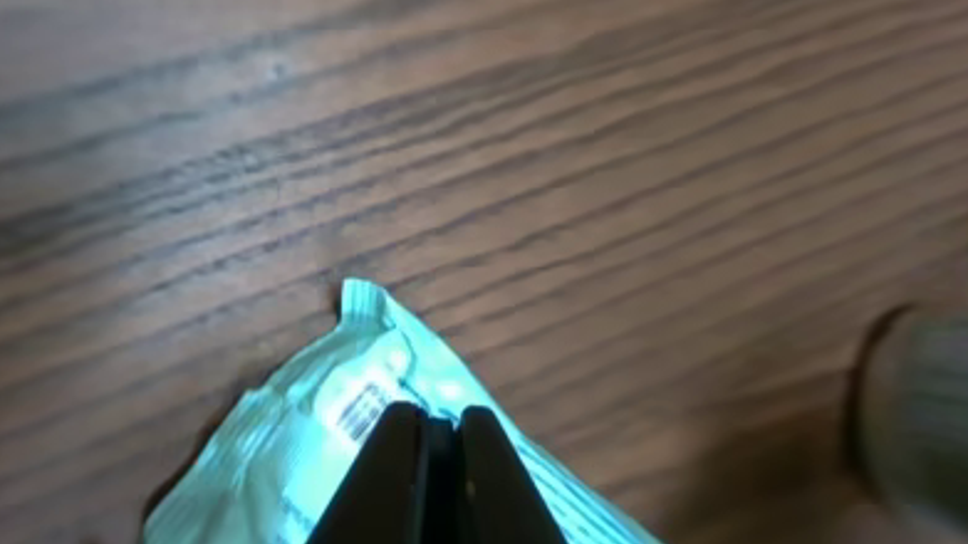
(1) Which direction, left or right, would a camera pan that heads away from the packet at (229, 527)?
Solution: right
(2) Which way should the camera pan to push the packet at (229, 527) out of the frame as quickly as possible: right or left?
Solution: right
